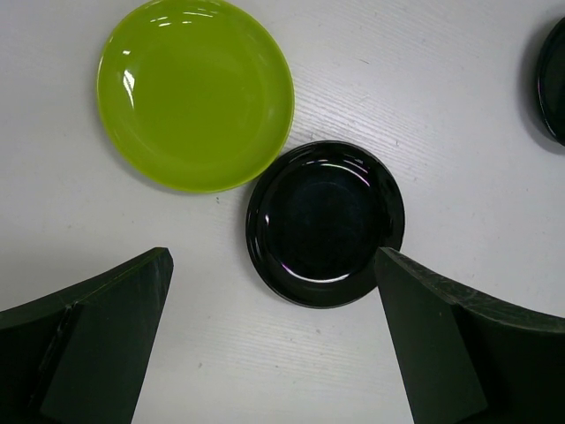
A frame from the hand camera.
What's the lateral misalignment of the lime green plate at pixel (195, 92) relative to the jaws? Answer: 6.5 centimetres left
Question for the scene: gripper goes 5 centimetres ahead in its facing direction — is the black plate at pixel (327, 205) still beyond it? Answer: Yep
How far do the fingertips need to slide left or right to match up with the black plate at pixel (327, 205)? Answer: 4.4 centimetres right
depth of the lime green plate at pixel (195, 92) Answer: ~27.5 centimetres
